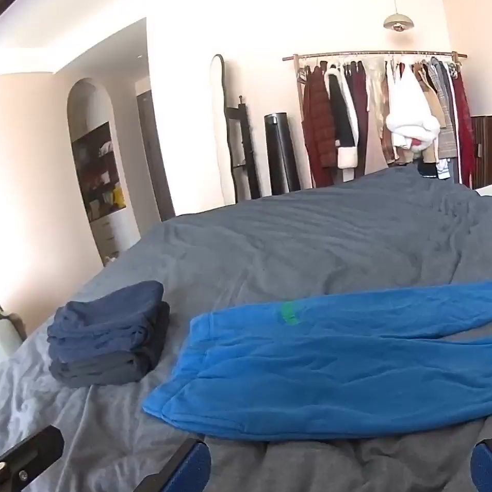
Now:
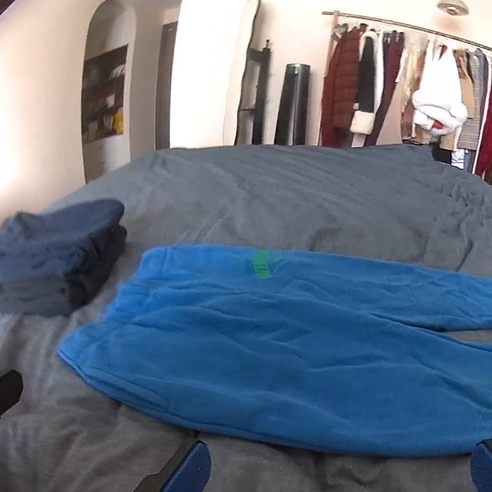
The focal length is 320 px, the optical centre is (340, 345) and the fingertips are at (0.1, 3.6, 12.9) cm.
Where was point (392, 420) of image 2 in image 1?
[403, 408]
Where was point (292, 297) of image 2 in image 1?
[318, 336]
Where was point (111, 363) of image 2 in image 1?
[191, 408]
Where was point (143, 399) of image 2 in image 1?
[222, 428]
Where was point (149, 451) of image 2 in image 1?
[234, 460]
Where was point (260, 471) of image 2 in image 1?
[316, 457]
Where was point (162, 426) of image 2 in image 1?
[239, 443]
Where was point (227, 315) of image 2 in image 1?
[272, 358]
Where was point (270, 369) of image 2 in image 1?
[311, 390]
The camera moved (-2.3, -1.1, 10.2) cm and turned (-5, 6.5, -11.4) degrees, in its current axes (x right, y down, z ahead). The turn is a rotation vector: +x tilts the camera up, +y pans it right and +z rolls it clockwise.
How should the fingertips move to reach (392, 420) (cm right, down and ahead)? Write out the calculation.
In image 1: (403, 408)
Lens distortion: small
Corrected for the turn = (403, 408) rotated by (5, -6.5, 11.4) degrees = (355, 386)
Shift in x = 355 - 392 = -37 px
Pixels from centre = 355 - 340 = 15 px
Depth = (focal length * move right - pixels from centre * move ahead) / shift = (320 * (-2.3) - 15 * 10.2) / (-37) = (-736 - 153) / (-37) = -889 / (-37) = 24.0 cm
Right of the camera ≈ 4.0 cm
Down from the camera ≈ 5.8 cm
From the fingertips = (right, down, depth) - fingertips = (4.0, 5.8, 24.0) - (0.1, 3.6, 12.9) = (3.9, 2.2, 11.1) cm
Between the fingers? no
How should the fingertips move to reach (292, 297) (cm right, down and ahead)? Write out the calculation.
In image 1: (318, 336)
Lens distortion: small
Corrected for the turn = (318, 336) rotated by (5, -6.5, 11.4) degrees = (286, 300)
Shift in x = 286 - 292 = -6 px, too small to triangulate
Depth by eye ≈ 31.0 cm
Right of the camera = (x - centre x) * depth / focal length = (292 - 340) * 31.0 / 320 = -4.7 cm
Down from the camera = (y - centre y) * depth / focal length = (297 - 345) * 31.0 / 320 = -4.7 cm
From the fingertips = (right, down, depth) - fingertips = (-4.7, -4.7, 31.0) - (0.1, 3.6, 12.9) = (-4.8, -8.3, 18.1) cm
Between the fingers? no
